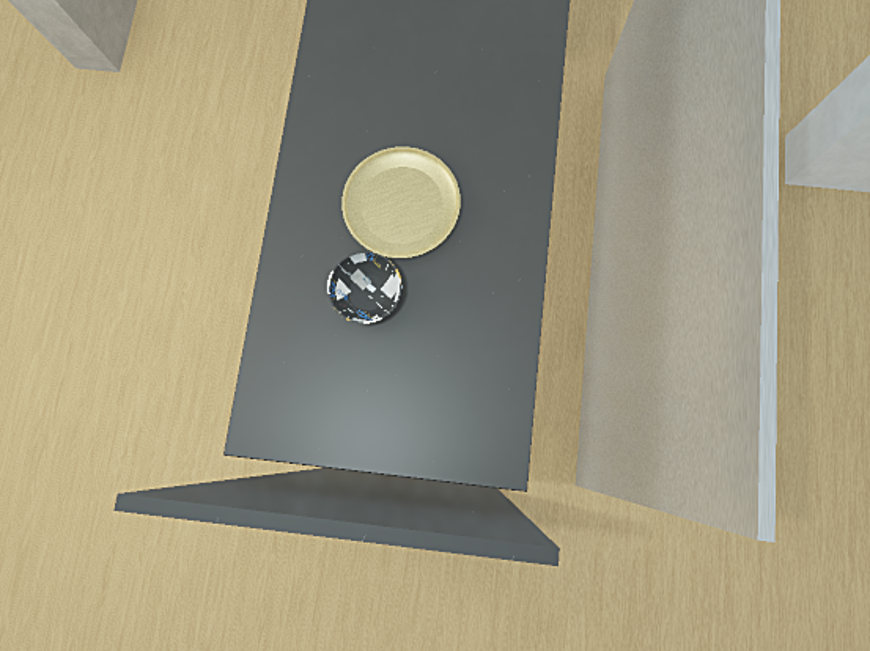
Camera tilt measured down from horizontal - 78°
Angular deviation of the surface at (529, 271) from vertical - 90°
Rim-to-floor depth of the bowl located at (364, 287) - 0.035 metres
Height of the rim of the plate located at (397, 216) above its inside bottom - 0.014 metres
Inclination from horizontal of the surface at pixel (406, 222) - 0°
